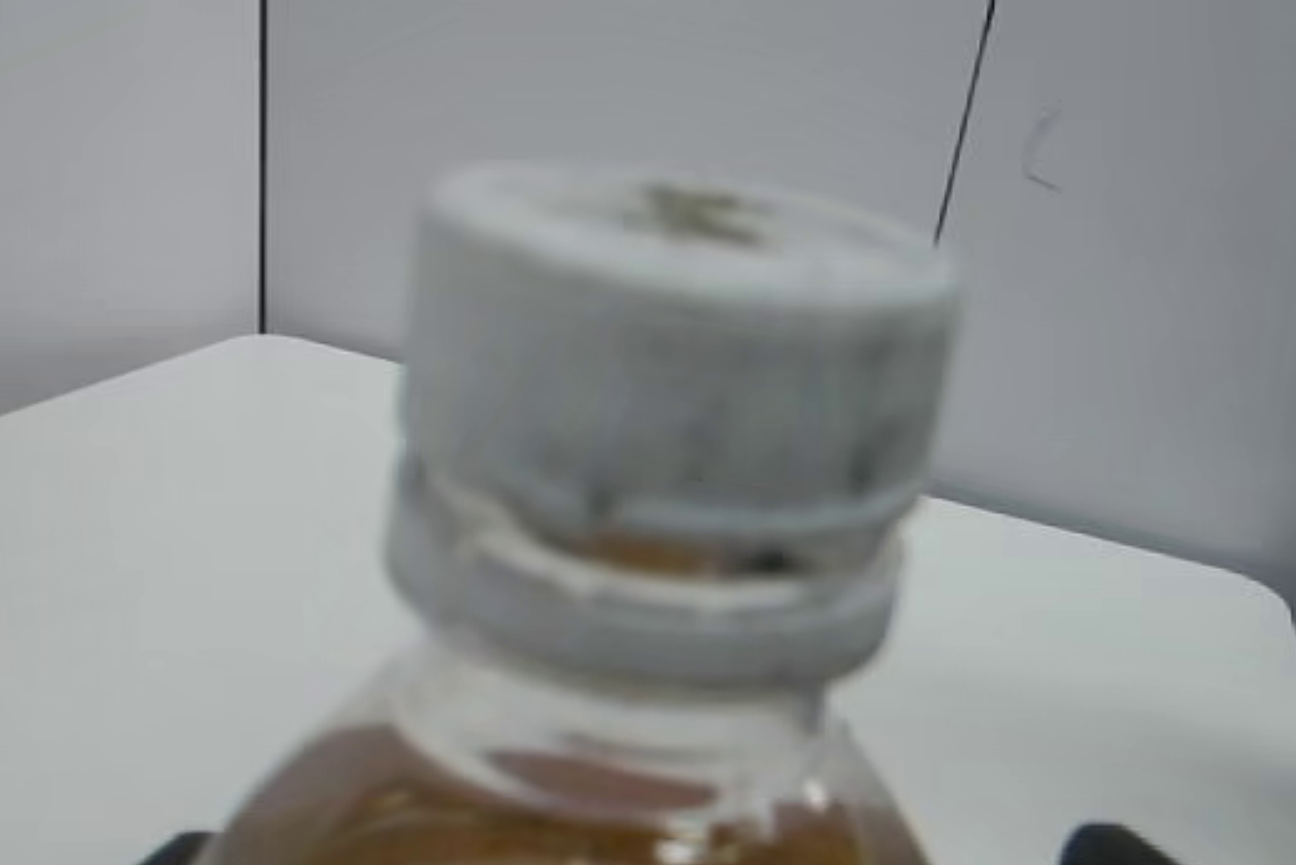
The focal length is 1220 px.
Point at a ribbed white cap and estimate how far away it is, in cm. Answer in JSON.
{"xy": [726, 385], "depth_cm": 60.9}
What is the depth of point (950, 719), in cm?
43.7
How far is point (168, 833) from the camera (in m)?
0.33
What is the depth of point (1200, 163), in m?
0.55
